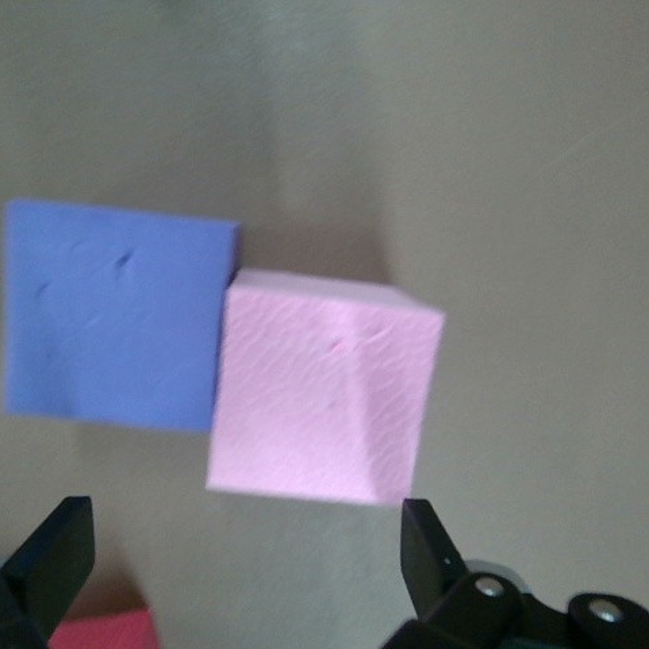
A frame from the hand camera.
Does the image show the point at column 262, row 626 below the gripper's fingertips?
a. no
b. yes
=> b
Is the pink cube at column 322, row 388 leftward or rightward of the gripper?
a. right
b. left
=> a
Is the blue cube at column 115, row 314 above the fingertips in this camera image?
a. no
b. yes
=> b
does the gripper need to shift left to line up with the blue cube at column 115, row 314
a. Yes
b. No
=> a
